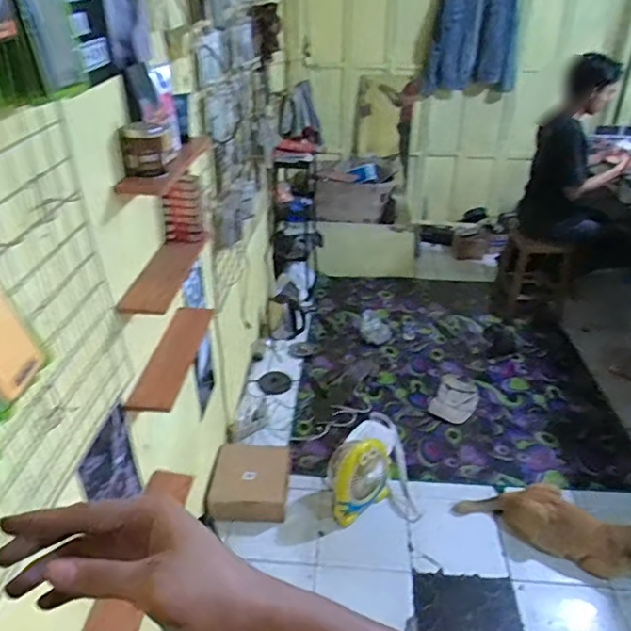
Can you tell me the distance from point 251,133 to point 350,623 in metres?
2.16

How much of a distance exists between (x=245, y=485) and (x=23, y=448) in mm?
1124

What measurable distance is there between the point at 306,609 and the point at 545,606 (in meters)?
1.64

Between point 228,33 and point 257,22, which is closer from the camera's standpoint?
point 228,33

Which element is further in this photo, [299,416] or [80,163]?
[299,416]

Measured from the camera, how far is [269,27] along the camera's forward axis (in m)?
2.13

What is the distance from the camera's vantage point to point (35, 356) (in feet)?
2.11

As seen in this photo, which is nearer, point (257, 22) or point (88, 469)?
point (88, 469)

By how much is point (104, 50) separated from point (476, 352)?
89.85 inches

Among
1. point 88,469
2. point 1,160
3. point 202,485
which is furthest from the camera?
point 202,485

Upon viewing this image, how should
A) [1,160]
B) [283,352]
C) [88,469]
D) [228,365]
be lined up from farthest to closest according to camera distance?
[283,352]
[228,365]
[88,469]
[1,160]

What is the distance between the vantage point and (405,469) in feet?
6.96

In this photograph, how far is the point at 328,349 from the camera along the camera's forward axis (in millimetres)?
2861

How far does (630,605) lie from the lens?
1.66 m

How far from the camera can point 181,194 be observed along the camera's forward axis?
132.5 cm

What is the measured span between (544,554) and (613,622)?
9.61 inches

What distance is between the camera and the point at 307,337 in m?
2.87

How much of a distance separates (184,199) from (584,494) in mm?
1794

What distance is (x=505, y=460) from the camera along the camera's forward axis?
7.081 feet

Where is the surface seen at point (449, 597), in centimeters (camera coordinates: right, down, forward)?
(41.2, 86.6, 171.1)

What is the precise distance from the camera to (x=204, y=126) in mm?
1584

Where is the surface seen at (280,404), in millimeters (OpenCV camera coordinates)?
(-146, 368, 2304)

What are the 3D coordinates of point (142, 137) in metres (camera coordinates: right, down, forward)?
(-0.337, -0.348, 1.086)
